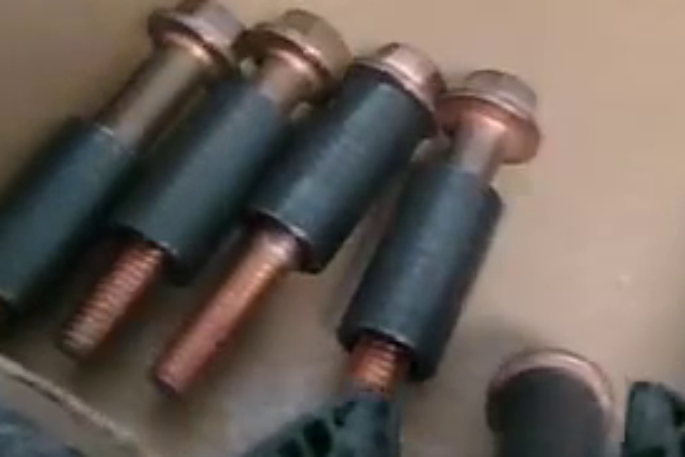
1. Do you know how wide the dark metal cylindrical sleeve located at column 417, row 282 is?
0.017 m
